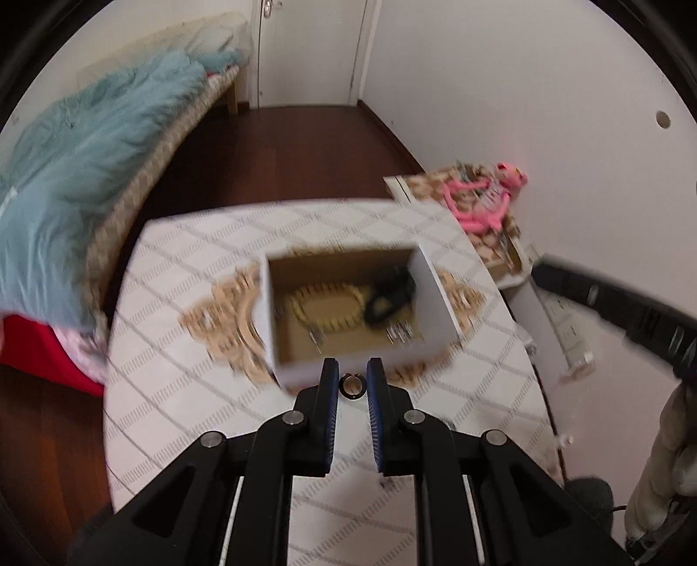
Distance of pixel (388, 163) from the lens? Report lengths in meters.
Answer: Pixel (388, 163) sits 1.422 m from the camera.
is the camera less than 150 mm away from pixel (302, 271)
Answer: no
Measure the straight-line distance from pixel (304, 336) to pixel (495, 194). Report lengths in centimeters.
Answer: In the real scene, pixel (304, 336) and pixel (495, 194) are separated by 76.8 cm, point to point.
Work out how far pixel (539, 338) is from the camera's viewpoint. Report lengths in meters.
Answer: Pixel (539, 338) lies at roughly 0.706 m from the camera.
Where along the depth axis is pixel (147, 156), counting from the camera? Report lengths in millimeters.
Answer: In this image, the depth of pixel (147, 156) is roughly 465 mm.
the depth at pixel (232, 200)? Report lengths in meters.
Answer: Measured from the camera, pixel (232, 200) is 1.064 m away.
